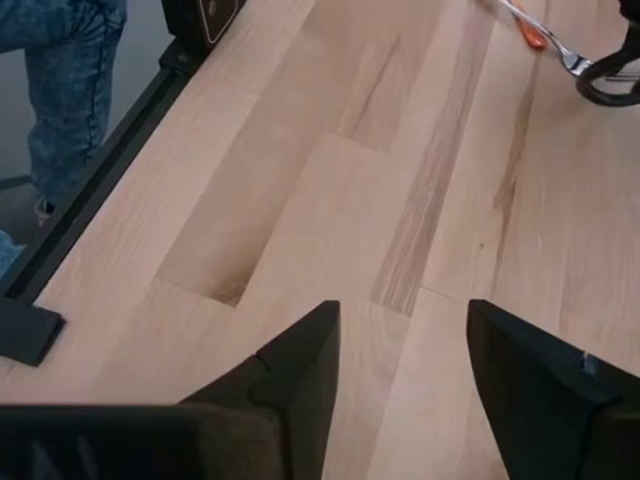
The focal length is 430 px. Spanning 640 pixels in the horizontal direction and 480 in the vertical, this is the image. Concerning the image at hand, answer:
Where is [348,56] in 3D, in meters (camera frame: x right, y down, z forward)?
(0.022, -0.137, 0.325)

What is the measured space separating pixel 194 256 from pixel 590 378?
0.217 metres

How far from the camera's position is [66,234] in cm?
24.6

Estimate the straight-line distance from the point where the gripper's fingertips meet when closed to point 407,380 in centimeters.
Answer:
14.4

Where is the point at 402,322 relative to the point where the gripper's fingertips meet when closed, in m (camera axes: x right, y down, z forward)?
(0.026, 0.028, 0.141)

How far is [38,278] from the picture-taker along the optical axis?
0.236 m

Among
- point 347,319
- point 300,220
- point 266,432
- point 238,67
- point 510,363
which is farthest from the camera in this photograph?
point 238,67

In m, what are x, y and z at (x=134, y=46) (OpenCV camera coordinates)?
(-0.509, -0.535, 1.250)

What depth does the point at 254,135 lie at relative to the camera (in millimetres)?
286

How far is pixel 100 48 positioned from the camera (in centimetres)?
75.1

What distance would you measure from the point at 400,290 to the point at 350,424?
8.0 cm

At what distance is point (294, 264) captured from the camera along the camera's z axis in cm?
25.5

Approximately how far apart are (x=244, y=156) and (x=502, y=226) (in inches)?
6.88

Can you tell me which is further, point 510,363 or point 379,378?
point 379,378

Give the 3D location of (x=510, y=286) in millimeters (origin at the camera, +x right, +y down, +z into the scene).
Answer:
(121, 29, 267)

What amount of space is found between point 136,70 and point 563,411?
1360 millimetres

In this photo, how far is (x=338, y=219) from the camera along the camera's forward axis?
27.0cm

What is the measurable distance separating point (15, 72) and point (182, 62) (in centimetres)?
106.3

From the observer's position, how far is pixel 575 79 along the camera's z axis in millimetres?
351

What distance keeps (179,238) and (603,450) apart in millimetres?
233

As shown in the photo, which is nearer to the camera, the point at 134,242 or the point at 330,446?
the point at 330,446

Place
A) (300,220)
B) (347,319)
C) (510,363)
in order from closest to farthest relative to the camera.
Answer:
1. (510,363)
2. (347,319)
3. (300,220)

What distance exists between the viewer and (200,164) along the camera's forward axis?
273 millimetres

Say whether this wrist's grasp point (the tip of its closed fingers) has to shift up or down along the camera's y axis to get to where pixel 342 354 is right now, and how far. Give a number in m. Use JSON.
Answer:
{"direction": "down", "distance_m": 0.043}

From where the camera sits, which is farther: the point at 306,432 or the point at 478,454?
the point at 478,454

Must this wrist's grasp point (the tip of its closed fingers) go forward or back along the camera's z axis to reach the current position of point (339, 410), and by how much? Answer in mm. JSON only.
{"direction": "forward", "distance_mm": 119}

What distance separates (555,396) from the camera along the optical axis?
0.210 feet
